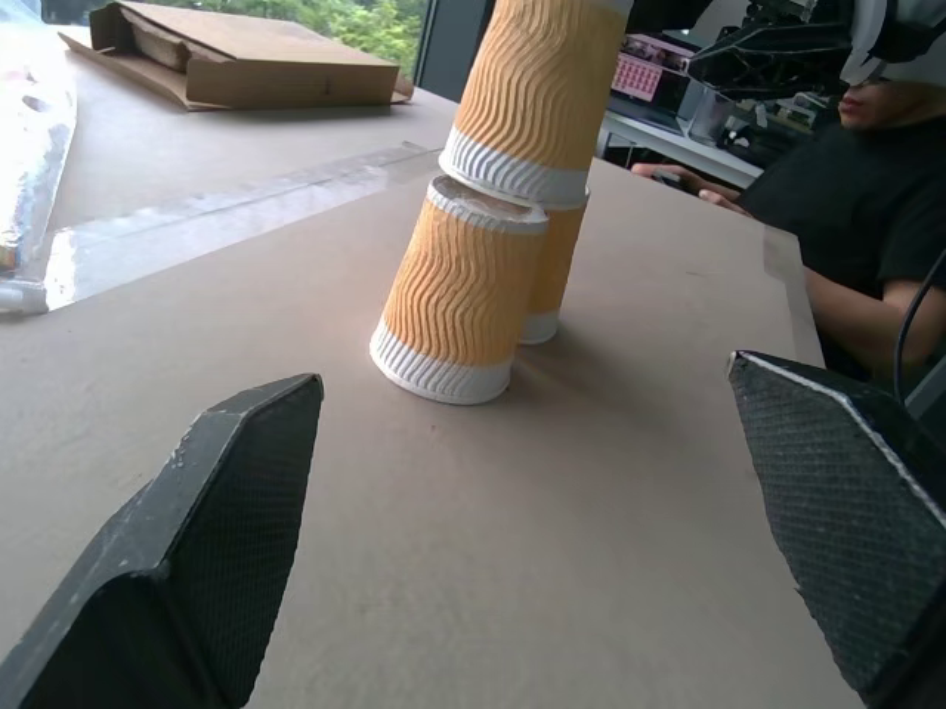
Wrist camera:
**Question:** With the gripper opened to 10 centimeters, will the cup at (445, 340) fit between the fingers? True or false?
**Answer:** true

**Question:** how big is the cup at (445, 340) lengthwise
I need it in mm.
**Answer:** 94

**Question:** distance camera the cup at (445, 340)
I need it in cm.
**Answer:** 25.1

